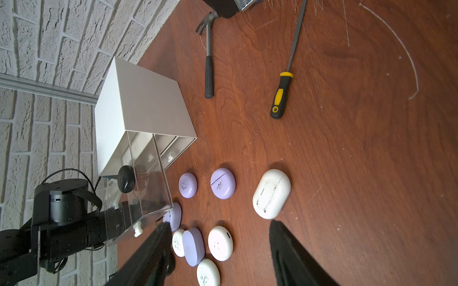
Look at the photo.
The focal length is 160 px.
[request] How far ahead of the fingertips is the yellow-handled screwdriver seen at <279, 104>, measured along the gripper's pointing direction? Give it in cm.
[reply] 15.8
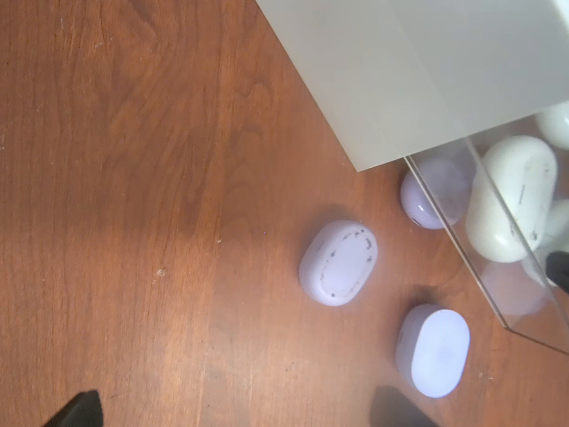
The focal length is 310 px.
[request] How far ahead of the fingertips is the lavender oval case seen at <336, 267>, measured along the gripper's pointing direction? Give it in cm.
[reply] 10.7
